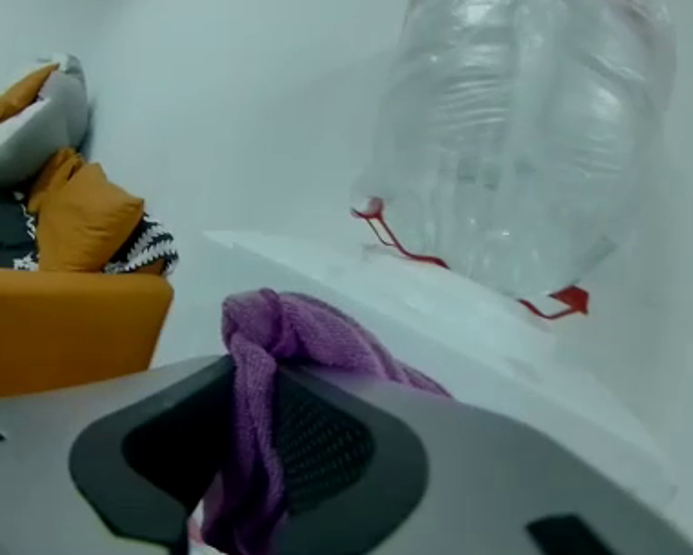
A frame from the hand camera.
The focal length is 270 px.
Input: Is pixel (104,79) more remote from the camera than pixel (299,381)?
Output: Yep.
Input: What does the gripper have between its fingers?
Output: A purple cloth
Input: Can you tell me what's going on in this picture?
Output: A gripper with dark fingertips holds a purple cloth near a white surface where clear plastic bottles with red trim stand, with orange furniture and cushions off to the left.
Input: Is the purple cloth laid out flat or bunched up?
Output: Bunched up
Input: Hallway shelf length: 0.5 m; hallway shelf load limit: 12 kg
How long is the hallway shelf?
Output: 0.5 m
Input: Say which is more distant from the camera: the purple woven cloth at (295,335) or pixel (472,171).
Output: Probably pixel (472,171).
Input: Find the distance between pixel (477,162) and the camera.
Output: Approximately 147 mm.
